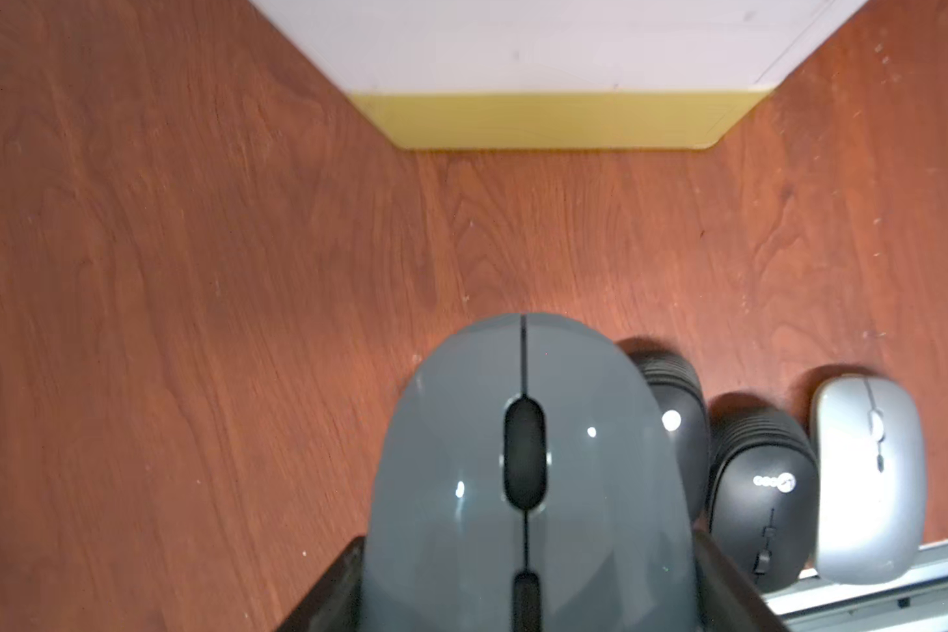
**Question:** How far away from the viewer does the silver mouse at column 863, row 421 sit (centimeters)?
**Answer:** The distance between the lens and the silver mouse at column 863, row 421 is 23.6 cm.

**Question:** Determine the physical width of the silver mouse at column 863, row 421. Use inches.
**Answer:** The breadth of the silver mouse at column 863, row 421 is about 2.2 in.

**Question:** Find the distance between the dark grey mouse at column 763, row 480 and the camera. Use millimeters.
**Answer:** The dark grey mouse at column 763, row 480 is at a depth of 227 mm.

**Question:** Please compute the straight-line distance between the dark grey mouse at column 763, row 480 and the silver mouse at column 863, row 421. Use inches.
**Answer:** The straight-line distance between the dark grey mouse at column 763, row 480 and the silver mouse at column 863, row 421 is 2.6 in.

